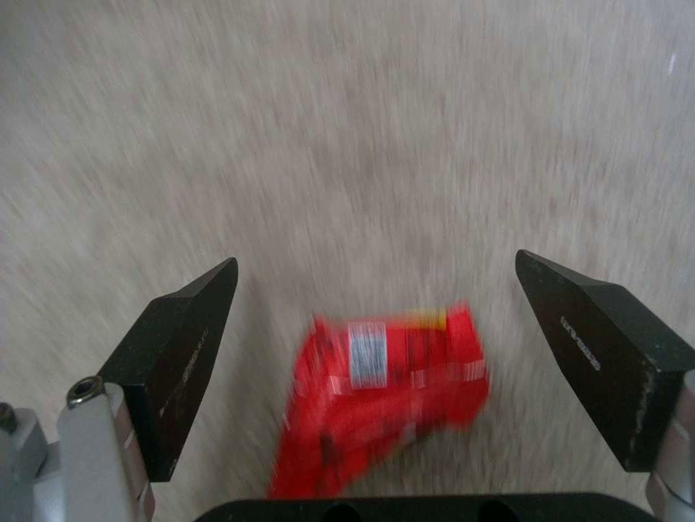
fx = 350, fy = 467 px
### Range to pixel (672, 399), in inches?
roughly 3.0 inches

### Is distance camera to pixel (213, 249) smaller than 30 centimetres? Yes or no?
yes

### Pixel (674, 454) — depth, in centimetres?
roughly 7.5 centimetres

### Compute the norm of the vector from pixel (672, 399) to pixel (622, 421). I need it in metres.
roughly 0.011 metres

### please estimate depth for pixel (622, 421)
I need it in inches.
roughly 3.3 inches

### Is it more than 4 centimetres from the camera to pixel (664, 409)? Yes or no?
yes

